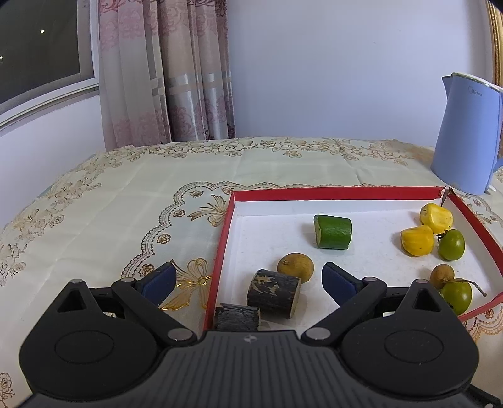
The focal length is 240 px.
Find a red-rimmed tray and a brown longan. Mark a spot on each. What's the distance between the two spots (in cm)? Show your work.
Red-rimmed tray: at (221, 252), depth: about 20.8 cm
Brown longan: at (295, 267), depth: about 18.9 cm
Offset across the image: about 6.4 cm
Depth offset = 20.8 - 18.9 = 1.9 cm
Total distance = sqrt(offset across the image^2 + depth offset^2) = sqrt(6.4^2 + 1.9^2) = 6.7 cm
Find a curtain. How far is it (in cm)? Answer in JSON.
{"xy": [163, 72], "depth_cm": 72.3}
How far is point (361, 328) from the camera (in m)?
0.056
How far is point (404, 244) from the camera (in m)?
0.213
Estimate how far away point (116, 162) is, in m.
0.492
